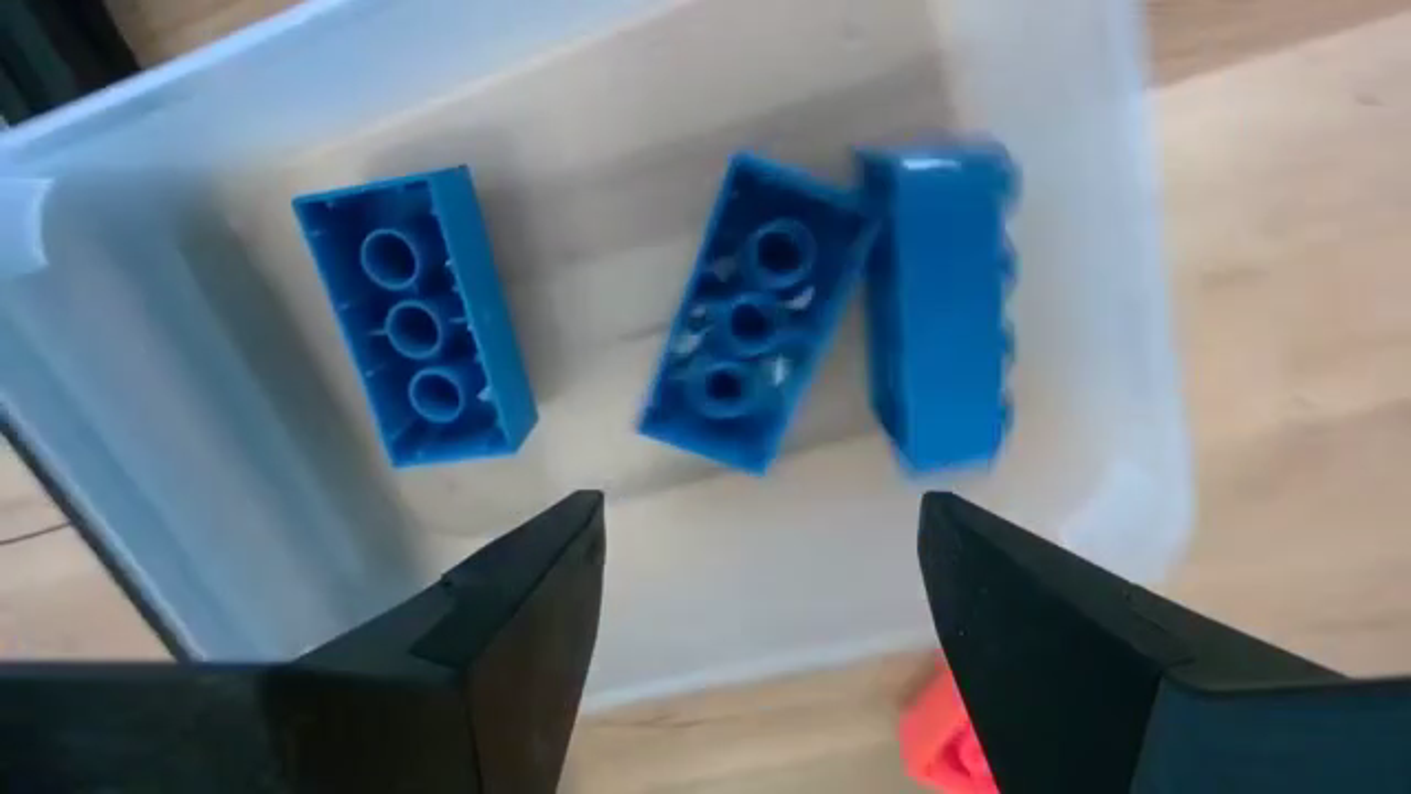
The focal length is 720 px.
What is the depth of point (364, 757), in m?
0.042
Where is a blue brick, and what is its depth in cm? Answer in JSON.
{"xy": [942, 188], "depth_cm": 12.4}
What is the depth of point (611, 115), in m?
0.157
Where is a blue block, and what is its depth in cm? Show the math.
Position in the image: (393, 232)
Edges: (379, 181), (458, 459)
Span in the image = √((458 − 379)² + (459 − 181)²) = 289 px
Physical span ≈ 6.3 cm
Depth = focal length × physical span ÷ span in the image = 720 × 6.3 ÷ 289 = 15.7 cm
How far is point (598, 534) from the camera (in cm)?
9.5
